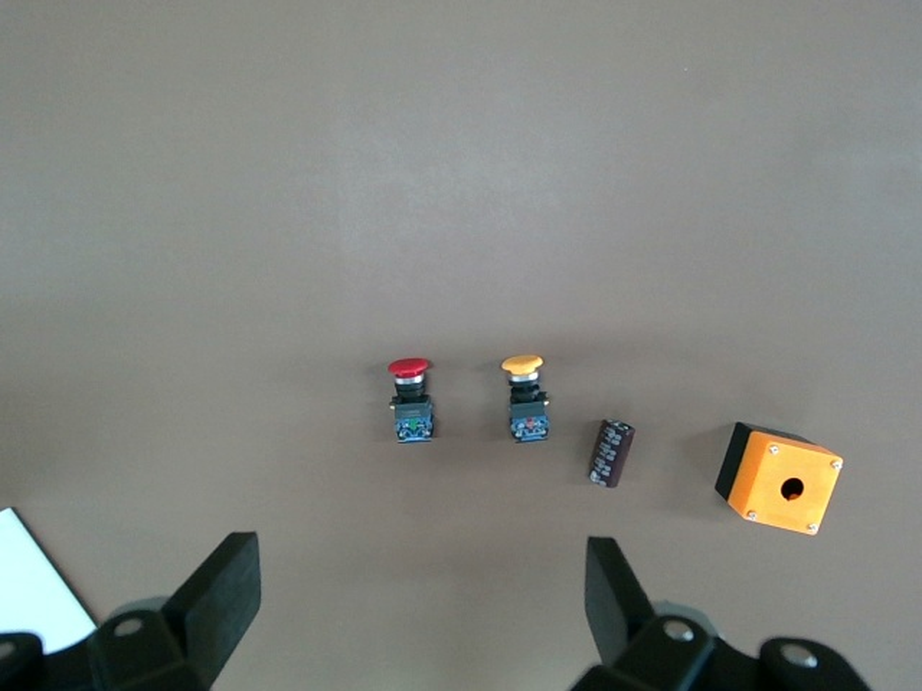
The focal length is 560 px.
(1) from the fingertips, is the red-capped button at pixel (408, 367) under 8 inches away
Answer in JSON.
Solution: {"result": false}
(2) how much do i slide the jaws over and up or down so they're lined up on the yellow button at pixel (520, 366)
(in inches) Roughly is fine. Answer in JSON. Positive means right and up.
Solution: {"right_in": 3, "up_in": 0}
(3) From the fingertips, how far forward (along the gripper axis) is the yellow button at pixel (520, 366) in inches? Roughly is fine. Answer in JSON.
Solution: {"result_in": 14}
